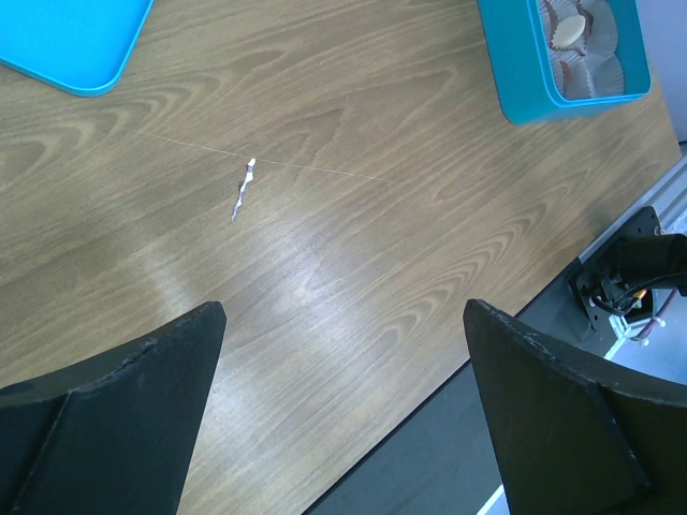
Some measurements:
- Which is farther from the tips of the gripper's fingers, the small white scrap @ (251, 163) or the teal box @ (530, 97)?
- the teal box
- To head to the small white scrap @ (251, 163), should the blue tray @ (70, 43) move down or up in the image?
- down
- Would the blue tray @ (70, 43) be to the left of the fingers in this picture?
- yes
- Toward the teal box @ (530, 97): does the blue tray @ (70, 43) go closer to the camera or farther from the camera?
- farther
